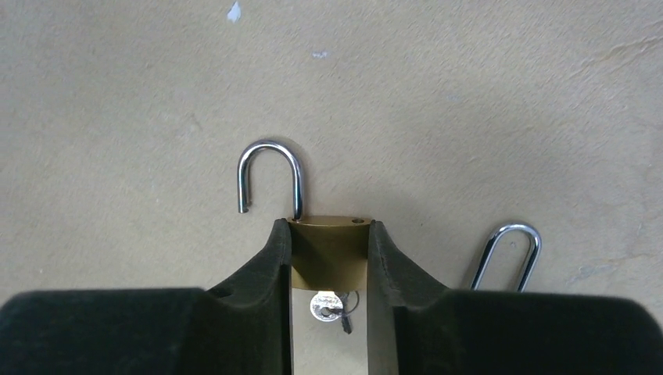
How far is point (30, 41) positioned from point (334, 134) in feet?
0.44

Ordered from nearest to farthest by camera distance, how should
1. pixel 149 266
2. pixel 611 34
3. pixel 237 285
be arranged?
pixel 237 285 → pixel 611 34 → pixel 149 266

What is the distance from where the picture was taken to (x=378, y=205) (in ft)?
0.50

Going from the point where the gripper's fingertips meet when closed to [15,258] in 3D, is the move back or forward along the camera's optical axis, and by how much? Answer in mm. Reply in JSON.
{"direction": "forward", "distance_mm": 28}

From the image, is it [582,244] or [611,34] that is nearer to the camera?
[611,34]

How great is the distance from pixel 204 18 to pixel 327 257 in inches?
4.28

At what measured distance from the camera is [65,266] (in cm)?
17.6

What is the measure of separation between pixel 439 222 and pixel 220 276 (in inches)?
4.33

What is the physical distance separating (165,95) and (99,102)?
0.03m

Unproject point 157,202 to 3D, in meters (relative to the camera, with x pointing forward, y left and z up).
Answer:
(0.160, 0.086, -0.005)

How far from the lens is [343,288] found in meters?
0.15

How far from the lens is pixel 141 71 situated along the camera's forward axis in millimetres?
142

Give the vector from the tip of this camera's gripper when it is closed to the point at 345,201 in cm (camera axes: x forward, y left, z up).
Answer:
(0.2, -0.5, 1.2)

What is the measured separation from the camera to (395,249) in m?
0.11

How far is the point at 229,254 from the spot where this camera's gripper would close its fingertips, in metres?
0.06

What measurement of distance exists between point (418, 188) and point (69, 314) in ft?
0.43

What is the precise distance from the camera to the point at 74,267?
0.18m

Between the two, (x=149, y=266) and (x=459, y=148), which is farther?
(x=149, y=266)

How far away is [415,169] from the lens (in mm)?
145

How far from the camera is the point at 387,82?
0.14 m

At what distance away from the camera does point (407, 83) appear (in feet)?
0.44

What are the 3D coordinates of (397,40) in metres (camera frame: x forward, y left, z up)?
(0.130, -0.023, 0.059)

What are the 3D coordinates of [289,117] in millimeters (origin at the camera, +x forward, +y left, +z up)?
(143, 20, 32)

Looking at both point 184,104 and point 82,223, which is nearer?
point 184,104

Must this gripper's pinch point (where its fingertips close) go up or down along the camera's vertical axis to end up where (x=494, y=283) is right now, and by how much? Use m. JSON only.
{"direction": "down", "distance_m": 0.027}

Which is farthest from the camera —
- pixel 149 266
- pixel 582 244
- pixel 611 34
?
pixel 149 266

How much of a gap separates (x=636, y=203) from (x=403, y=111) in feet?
0.35
